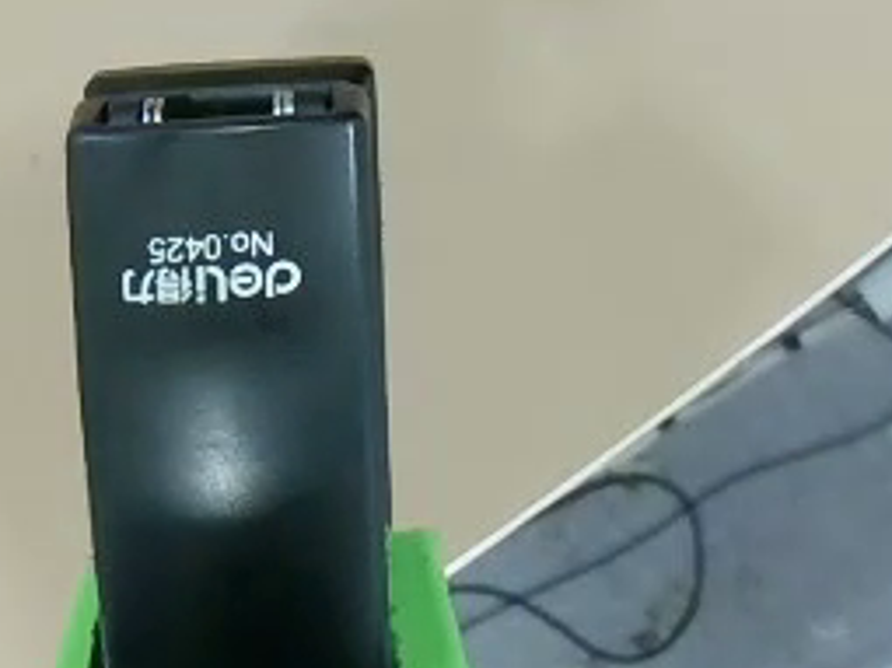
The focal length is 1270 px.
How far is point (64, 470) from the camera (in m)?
0.388
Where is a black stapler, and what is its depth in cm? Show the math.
Pixel: (225, 543)
Edges: (99, 584), (386, 570)
Size in pixels = sqrt((386 - 99)^2 + (584 - 570)^2) = 287 px
True size ≈ 2.6 cm
Distance = focal length * true size / size in pixels = 1270 * 2.6 / 287 = 11.5 cm
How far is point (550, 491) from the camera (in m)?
0.400
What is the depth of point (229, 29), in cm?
35.5
